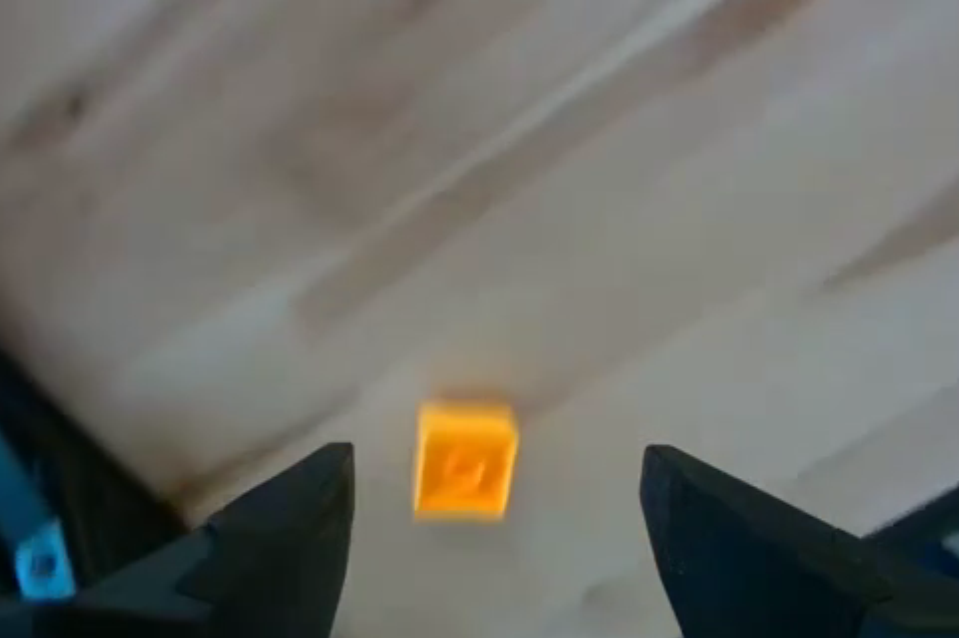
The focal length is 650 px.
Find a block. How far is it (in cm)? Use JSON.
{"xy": [463, 463], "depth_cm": 22.1}
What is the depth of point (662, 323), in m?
0.233
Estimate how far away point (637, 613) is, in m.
0.291
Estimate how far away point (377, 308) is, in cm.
21.9
